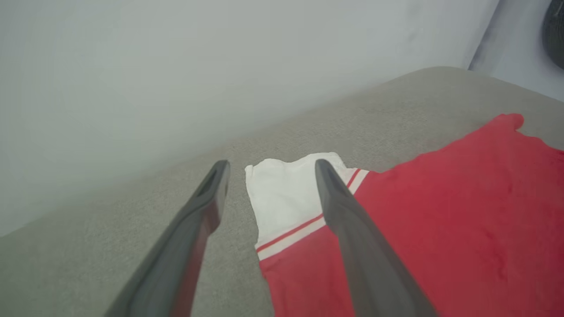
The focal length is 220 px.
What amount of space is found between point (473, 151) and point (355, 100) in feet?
0.75

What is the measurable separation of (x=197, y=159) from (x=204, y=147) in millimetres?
186

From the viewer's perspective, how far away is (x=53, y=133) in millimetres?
384

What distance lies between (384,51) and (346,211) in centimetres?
72.5

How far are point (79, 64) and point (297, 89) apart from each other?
17.62 inches

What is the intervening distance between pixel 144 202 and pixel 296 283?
235 mm

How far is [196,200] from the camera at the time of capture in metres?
0.08

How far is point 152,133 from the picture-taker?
18.45 inches

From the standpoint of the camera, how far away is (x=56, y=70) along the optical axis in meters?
0.34

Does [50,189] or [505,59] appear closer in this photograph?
[50,189]

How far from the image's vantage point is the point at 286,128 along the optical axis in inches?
15.82

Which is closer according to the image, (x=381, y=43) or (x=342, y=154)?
(x=342, y=154)

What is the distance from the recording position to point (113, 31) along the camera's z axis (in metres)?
0.35

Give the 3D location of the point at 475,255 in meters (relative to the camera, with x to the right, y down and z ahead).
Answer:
(0.184, 0.101, 0.197)

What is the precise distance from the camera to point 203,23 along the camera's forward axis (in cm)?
40.0

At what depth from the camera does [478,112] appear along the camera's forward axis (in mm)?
376

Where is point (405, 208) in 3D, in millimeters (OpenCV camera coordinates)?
(138, 65, 240)

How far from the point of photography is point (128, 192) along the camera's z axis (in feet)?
1.05

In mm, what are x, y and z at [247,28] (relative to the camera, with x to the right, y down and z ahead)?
(-71, -251, 440)

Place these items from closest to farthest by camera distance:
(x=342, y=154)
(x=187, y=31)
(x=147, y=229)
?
1. (x=147, y=229)
2. (x=342, y=154)
3. (x=187, y=31)

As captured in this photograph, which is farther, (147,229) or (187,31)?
(187,31)

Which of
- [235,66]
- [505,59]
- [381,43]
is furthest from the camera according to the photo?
[505,59]

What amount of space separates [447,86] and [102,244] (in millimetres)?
663
